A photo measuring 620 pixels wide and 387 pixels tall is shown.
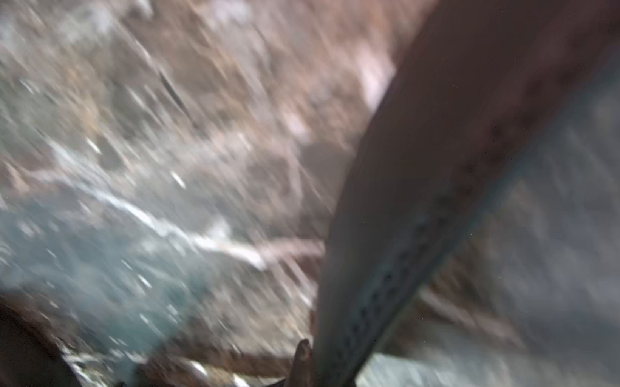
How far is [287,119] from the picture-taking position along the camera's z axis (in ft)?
0.25

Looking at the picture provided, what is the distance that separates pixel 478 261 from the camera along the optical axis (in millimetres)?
69

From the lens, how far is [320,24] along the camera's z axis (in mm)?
67

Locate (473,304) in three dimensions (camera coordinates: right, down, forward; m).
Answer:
(0.049, 0.031, 0.073)

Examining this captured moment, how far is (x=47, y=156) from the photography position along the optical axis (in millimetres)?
129

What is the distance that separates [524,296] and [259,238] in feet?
0.28

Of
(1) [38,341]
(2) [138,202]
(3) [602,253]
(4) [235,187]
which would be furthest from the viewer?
(1) [38,341]

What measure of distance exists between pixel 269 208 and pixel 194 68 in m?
0.05

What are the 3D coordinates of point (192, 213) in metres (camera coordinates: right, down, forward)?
(-0.048, 0.008, 0.105)

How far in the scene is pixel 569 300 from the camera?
0.208 feet

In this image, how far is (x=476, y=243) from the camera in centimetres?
6.8

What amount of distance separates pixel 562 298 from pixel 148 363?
0.694 ft

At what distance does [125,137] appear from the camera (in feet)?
0.35

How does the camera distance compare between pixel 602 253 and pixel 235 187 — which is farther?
pixel 235 187

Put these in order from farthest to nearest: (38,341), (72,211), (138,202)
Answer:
(38,341)
(72,211)
(138,202)

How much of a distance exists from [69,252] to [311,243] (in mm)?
157

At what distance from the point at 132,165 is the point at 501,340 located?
5.76 inches

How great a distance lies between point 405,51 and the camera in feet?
0.20

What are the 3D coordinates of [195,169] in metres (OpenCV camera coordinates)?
(-0.043, -0.008, 0.097)

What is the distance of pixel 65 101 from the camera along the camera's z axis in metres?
0.11

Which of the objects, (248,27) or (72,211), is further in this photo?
(72,211)

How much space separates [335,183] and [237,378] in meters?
0.12

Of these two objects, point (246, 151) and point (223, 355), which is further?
point (223, 355)
